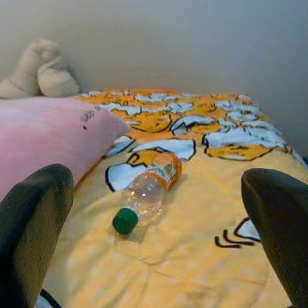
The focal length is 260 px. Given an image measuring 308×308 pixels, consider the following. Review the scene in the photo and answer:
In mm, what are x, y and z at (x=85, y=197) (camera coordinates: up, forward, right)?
(-69, 408, -110)

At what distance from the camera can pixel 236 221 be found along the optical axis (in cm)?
36.1

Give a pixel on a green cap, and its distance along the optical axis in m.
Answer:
(124, 221), 0.336 m

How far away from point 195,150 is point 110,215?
0.939 ft

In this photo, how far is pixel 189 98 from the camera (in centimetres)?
126.4

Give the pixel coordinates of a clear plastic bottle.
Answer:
(151,186)

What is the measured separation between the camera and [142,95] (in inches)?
52.41

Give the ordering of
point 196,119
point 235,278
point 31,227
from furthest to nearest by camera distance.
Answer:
1. point 196,119
2. point 235,278
3. point 31,227

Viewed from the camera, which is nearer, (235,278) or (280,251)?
(280,251)

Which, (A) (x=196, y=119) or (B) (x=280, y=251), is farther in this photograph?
(A) (x=196, y=119)

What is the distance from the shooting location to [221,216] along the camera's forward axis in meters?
0.371

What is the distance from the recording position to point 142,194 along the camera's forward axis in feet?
1.356

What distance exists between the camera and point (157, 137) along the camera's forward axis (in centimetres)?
69.5

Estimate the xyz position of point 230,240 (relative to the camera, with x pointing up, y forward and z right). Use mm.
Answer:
(-107, 330, 94)

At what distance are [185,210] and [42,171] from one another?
0.315 meters

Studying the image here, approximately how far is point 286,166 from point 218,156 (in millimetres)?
128

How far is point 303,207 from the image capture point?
0.071 m

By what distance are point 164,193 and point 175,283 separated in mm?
156

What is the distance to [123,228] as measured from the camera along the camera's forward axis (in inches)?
13.26
